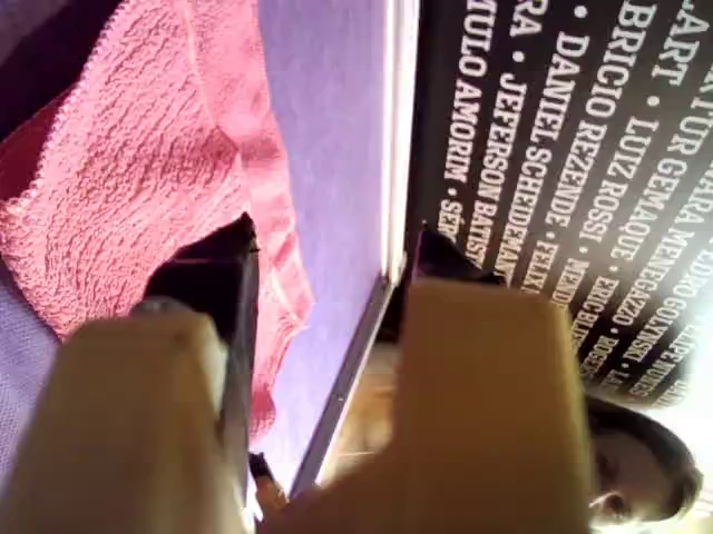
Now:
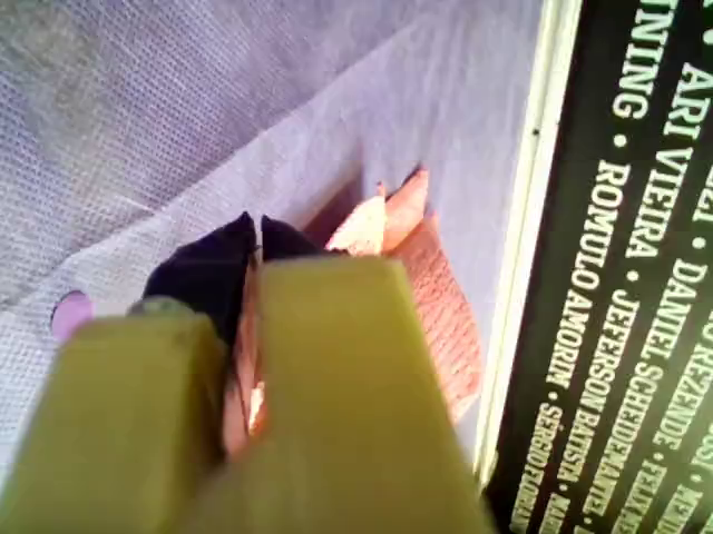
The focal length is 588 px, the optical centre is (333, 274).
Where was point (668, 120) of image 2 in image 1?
out of view
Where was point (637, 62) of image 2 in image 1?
out of view
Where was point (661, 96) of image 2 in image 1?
out of view
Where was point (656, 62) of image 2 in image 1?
out of view
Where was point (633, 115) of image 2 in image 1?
out of view
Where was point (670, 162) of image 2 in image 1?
out of view
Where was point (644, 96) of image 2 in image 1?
out of view
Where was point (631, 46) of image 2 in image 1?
out of view
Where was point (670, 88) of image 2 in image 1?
out of view
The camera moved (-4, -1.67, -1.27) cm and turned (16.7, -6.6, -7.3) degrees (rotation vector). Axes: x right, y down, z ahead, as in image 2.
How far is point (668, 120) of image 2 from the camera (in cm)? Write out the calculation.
Same point in image 1: out of view, so can't triangulate
Estimated depth: about 47.9 cm
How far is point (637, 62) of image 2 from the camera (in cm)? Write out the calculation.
Same point in image 1: out of view, so can't triangulate
Estimated depth: about 46.7 cm
